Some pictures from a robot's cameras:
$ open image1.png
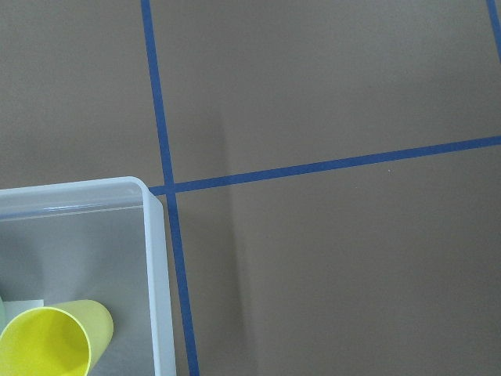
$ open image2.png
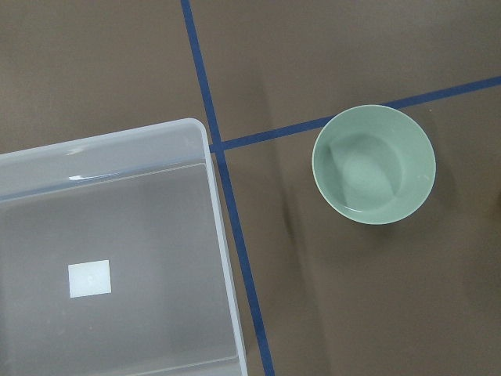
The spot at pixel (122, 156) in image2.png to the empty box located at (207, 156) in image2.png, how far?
~0.104 metres.

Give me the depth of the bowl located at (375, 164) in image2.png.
~0.403 metres.

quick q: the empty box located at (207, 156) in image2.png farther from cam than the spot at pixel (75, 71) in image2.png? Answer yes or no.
No.

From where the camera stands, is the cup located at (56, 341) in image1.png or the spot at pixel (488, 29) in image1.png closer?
The cup located at (56, 341) in image1.png.

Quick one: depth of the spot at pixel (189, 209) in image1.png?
~0.393 metres.

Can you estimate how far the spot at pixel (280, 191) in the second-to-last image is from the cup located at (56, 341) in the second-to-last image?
~0.272 metres.

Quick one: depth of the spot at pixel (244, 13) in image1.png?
~0.417 metres.

